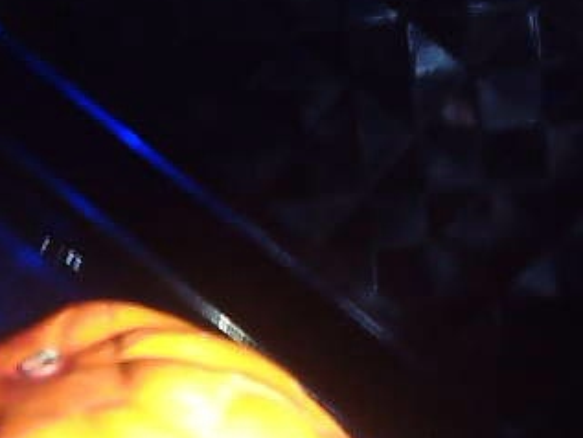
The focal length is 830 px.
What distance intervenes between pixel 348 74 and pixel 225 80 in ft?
0.130

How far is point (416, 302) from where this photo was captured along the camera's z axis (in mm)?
282

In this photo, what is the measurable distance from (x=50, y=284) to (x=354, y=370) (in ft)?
0.342

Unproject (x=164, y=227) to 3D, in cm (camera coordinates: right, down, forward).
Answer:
(-4.2, 0.3, 27.7)

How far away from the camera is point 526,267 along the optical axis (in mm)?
275

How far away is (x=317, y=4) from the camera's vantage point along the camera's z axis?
0.260 m

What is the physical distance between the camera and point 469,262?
27.7 cm

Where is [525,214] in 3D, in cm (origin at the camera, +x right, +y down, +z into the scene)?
(7.1, -0.2, 27.0)

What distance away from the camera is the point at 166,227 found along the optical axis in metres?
0.277

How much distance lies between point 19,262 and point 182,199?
63mm

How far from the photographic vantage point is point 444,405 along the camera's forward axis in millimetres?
289

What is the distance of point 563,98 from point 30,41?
17.1 centimetres

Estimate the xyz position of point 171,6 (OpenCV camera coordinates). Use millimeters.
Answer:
(-38, -69, 266)

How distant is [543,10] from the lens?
9.89 inches

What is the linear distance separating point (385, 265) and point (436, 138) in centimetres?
4.5

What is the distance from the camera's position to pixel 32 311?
227 mm

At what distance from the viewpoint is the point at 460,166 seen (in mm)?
269

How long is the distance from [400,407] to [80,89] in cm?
15.0
